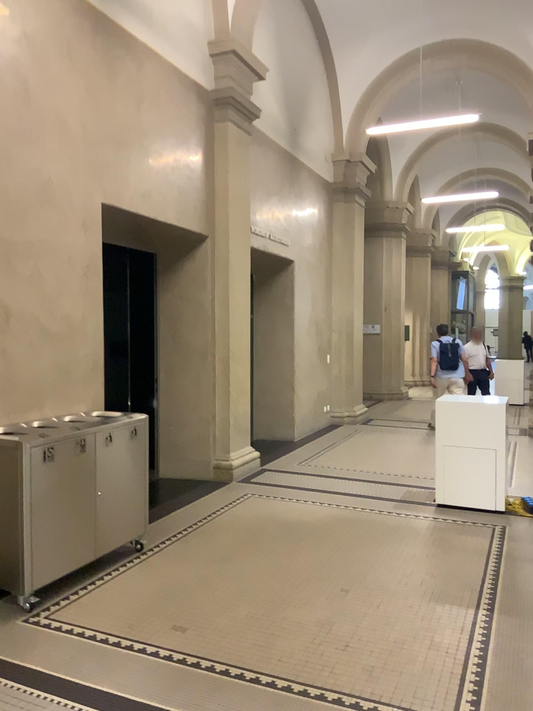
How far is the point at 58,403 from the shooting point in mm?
4367

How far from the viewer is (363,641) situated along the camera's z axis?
306 centimetres

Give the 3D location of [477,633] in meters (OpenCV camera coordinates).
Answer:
(1.13, 1.52, 3.13)

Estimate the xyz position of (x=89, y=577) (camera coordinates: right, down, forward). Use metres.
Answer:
(-1.15, 1.50, 3.86)

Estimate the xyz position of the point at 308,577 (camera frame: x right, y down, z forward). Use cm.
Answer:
(28, 151, 387)

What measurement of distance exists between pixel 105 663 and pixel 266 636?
2.70 ft

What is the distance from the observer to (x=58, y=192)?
14.3ft

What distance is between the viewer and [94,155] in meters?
4.72

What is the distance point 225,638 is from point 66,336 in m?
2.47

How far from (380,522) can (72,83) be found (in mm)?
4292

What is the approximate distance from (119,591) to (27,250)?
7.71ft

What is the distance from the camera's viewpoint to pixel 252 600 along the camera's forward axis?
355 cm

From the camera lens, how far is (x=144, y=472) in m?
4.43

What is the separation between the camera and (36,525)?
348cm

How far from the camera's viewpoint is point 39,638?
124 inches

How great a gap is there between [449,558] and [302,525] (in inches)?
49.2

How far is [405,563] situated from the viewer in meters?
4.07
